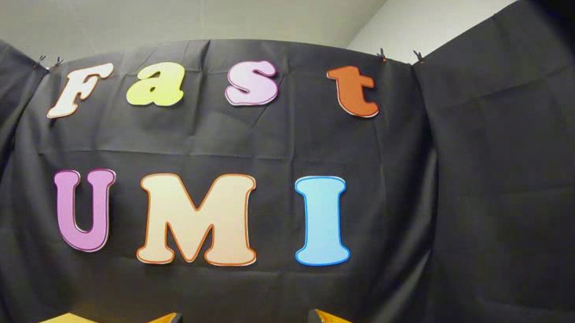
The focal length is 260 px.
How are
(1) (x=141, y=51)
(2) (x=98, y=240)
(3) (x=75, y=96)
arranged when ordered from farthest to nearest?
(1) (x=141, y=51), (3) (x=75, y=96), (2) (x=98, y=240)

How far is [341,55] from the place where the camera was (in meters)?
1.06

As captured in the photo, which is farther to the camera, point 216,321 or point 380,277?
point 380,277

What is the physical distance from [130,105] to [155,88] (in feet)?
0.42

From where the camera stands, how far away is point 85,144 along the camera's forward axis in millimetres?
713

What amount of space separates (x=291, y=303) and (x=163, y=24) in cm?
290.7

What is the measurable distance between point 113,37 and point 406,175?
315.7 centimetres

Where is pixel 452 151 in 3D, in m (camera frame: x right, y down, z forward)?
(0.629, -0.074, 0.809)

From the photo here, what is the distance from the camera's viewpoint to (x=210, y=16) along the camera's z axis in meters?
2.08

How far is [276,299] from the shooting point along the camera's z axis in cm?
64.9

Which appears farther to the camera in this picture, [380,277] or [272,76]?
[272,76]

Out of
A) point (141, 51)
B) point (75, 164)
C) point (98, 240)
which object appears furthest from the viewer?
point (141, 51)

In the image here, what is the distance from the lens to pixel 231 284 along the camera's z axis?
647 mm

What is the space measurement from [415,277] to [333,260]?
0.36m

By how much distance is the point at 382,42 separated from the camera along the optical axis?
5.785 feet

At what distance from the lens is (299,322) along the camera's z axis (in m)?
0.63

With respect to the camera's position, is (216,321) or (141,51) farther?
(141,51)

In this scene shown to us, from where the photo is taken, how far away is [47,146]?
668 mm

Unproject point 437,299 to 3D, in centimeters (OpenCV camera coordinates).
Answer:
(57.2, 50.9, 66.0)

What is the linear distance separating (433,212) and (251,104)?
81.0 cm

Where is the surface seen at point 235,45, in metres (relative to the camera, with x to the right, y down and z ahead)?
(-0.207, -0.608, 1.022)

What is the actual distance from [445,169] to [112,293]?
1276mm

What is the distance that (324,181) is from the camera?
0.81 metres
